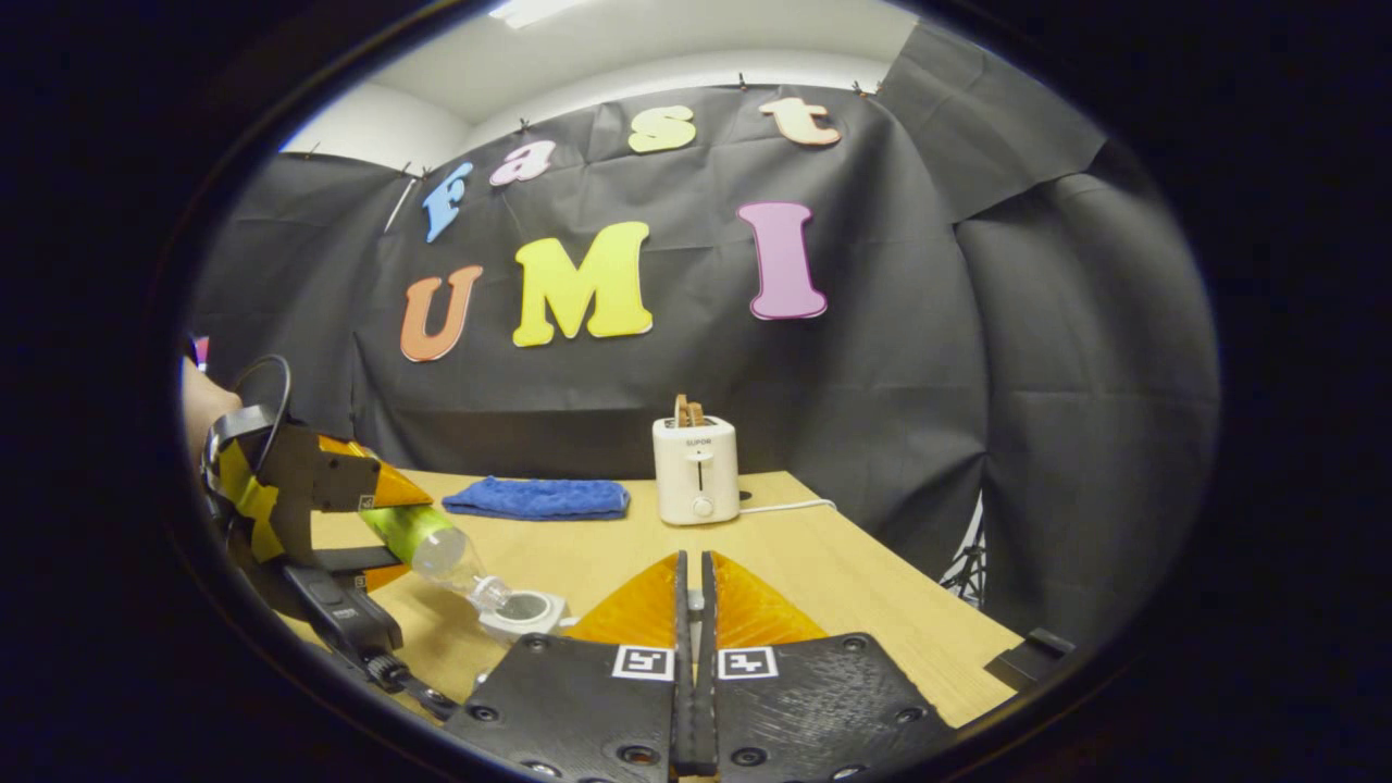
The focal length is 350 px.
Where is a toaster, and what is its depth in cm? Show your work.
Pixel: (696, 470)
Opposite edges: (656, 473), (737, 467)
Apparent size = √((737 − 656)² + (473 − 467)²) = 81 px
Actual size ≈ 12.3 cm
Distance = focal length × actual size ÷ apparent size = 350 × 12.3 ÷ 81 = 53.1 cm
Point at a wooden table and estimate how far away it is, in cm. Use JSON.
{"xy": [871, 609], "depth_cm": 24.3}
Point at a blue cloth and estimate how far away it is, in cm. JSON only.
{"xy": [538, 497], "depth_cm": 56.6}
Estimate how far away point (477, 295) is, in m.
0.767
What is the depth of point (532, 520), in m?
0.512
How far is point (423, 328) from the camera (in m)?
0.764
